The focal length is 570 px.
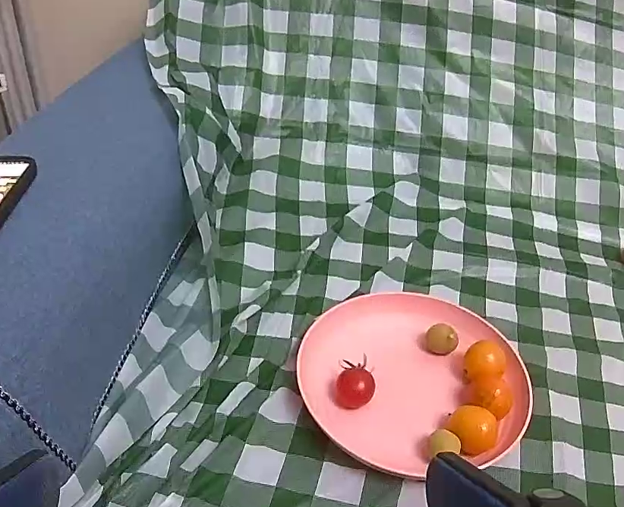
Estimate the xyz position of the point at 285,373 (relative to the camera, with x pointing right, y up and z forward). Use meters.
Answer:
(-0.021, -0.099, 0.461)

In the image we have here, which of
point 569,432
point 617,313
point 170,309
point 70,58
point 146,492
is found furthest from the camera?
point 70,58

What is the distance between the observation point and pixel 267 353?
0.47m

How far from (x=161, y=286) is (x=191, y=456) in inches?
6.97

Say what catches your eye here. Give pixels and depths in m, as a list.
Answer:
- pink plate (329, 335): 0.482 m

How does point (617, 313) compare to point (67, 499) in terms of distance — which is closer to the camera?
point (67, 499)

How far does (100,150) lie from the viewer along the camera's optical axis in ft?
1.51

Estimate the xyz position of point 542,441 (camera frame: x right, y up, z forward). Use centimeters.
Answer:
(19.3, -14.8, 41.9)

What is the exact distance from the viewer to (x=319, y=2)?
27.24 inches

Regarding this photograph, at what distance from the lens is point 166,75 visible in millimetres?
600

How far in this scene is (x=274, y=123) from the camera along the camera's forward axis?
0.69m

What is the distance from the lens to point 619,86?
0.68 metres

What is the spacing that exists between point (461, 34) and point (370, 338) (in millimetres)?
441

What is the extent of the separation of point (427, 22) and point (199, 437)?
0.58 m

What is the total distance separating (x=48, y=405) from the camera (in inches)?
12.01

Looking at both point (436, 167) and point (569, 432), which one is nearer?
point (569, 432)

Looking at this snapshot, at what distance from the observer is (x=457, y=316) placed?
507 mm

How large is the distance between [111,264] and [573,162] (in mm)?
581
